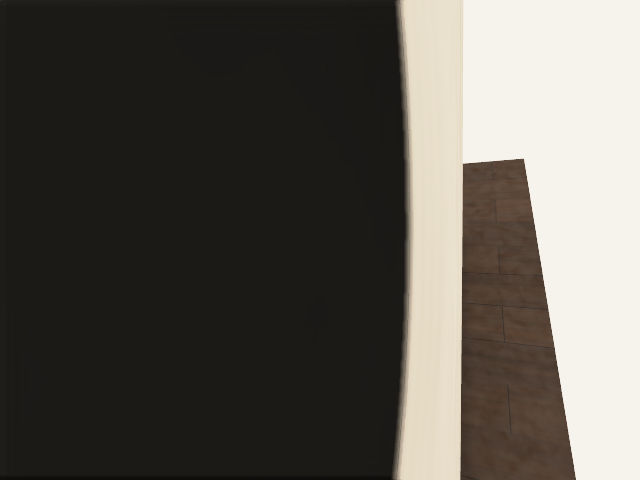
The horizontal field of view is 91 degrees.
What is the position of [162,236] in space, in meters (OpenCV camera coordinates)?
(-0.025, -0.001, 0.050)

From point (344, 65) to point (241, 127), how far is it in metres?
0.078

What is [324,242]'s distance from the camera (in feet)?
0.355

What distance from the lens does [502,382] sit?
3.388ft

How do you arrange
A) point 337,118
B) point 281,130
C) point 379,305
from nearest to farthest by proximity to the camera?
point 281,130
point 337,118
point 379,305

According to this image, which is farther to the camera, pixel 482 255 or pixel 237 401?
pixel 482 255

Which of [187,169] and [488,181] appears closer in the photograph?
[187,169]

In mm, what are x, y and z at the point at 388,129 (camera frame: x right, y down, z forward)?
(43, -69, 199)

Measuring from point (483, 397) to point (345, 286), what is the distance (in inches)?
44.97

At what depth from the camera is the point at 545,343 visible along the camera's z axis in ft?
3.488

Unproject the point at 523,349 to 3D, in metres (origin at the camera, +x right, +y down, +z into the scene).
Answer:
(0.685, 0.369, 1.073)

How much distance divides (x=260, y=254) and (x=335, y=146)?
0.060 meters

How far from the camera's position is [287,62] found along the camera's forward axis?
0.278 ft

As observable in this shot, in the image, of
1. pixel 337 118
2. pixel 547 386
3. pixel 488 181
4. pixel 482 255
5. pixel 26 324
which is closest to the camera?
pixel 26 324

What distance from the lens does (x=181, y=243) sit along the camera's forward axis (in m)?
0.053

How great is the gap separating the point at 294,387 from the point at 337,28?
12.4 cm

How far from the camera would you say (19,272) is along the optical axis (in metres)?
0.034

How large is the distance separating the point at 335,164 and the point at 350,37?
0.058 metres

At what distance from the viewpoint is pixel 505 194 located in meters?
1.499

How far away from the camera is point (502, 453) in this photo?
923 mm

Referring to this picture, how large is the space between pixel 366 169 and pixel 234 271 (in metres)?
0.106

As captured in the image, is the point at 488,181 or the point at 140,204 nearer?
the point at 140,204

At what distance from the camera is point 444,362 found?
0.057 m
